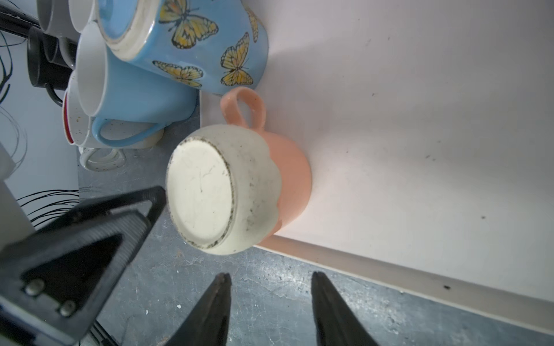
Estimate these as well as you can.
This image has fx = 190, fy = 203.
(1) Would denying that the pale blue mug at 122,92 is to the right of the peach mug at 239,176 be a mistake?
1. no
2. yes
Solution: 1. no
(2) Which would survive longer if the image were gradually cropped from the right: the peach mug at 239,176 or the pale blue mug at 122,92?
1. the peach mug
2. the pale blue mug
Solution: 2. the pale blue mug
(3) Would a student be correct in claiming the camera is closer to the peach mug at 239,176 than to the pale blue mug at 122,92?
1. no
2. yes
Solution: 2. yes
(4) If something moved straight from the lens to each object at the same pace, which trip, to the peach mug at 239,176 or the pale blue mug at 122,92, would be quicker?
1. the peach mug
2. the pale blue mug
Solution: 1. the peach mug
